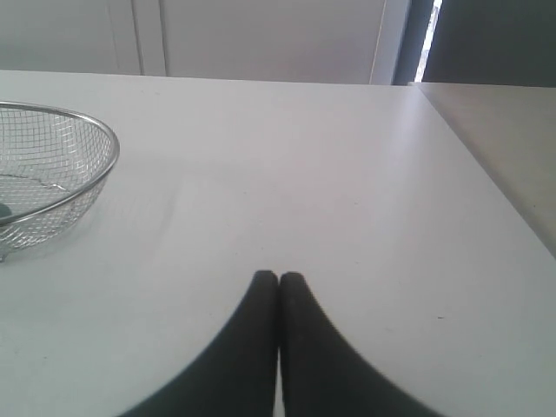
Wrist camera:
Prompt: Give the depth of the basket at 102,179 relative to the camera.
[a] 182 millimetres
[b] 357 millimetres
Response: [b]

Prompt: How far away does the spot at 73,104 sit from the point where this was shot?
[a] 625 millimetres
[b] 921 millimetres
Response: [a]

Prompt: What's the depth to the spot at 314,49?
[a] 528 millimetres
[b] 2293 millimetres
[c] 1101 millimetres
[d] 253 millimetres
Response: [c]

